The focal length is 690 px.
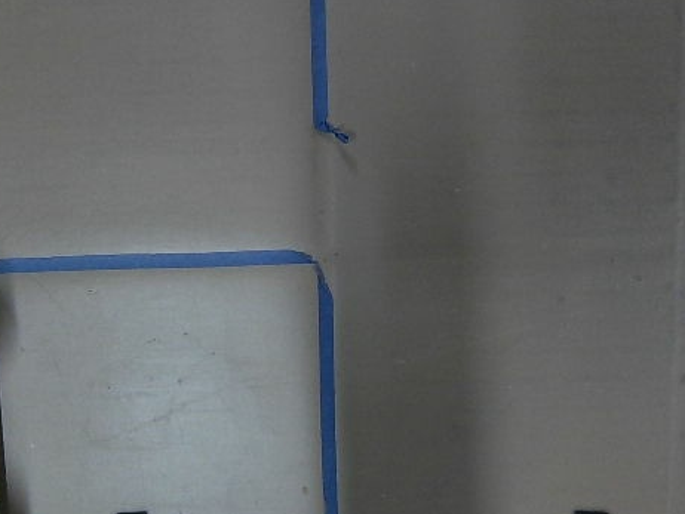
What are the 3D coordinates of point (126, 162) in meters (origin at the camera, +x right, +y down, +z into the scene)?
(-0.144, -0.063, 0.455)

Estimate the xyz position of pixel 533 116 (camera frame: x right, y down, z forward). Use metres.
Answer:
(0.126, -0.093, 0.464)

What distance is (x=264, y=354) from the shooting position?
18.40 inches

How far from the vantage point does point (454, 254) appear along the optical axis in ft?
1.536

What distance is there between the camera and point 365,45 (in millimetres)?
456

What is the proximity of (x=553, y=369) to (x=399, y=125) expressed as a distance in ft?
0.647

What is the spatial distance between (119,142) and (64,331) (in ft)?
0.438

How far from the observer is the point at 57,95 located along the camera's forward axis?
1.476 feet

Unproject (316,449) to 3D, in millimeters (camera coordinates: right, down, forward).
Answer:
(-18, 134, 473)

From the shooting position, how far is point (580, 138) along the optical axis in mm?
467

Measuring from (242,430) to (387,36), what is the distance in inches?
11.13

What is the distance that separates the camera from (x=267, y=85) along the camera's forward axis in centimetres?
45.6

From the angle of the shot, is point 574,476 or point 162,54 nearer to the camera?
point 162,54

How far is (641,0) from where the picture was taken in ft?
1.517

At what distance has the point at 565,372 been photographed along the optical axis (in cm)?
47.7

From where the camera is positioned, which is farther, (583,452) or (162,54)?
(583,452)

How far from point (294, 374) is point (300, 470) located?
0.225 ft

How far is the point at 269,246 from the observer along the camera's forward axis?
18.22 inches

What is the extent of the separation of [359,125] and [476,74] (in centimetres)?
8.3

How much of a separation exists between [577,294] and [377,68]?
0.203m
